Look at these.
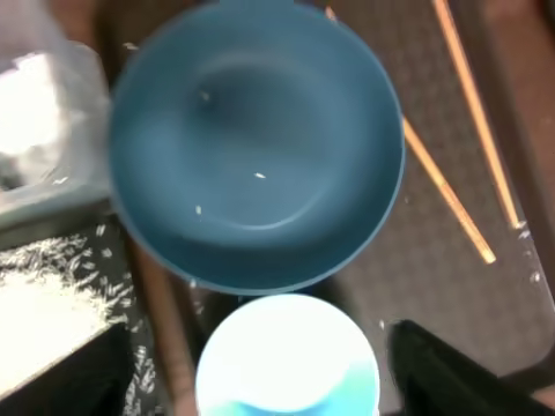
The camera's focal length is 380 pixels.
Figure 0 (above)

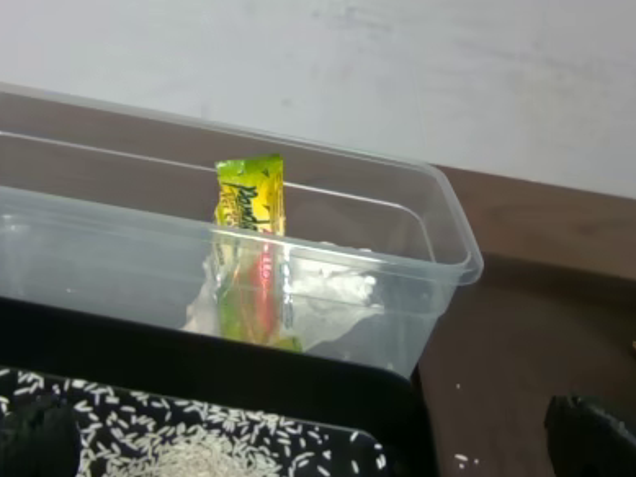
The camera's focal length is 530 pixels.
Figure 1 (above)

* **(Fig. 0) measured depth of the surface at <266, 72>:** 29.3 cm
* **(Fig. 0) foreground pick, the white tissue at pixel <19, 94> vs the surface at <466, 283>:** the white tissue at pixel <19, 94>
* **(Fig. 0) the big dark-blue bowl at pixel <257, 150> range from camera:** 29.5 cm
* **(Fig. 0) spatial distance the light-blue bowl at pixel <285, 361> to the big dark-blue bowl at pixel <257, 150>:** 16.2 cm
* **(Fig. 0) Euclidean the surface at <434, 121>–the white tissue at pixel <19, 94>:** 31.2 cm
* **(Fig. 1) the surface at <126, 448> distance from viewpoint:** 25.2 cm
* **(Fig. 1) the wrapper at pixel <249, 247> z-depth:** 24.7 cm
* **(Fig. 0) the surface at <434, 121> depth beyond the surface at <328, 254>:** 4.4 cm
